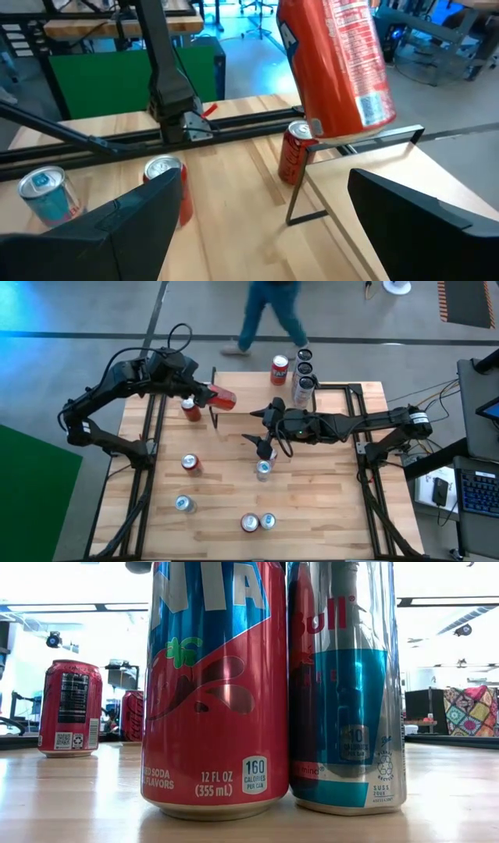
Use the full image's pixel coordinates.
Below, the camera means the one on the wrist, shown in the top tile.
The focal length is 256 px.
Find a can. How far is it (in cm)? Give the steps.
Pixel: (335, 66)
Opposite edges: (293, 76), (381, 51)
Span in the image = √((381 − 293)² + (76 − 51)²) = 91 px
Actual span ≈ 6.1 cm
Depth = focal length × actual span ÷ span in the image = 256 × 6.1 ÷ 91 = 17.2 cm
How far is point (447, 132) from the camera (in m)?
2.127
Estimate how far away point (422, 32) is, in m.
3.016
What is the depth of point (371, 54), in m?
0.167
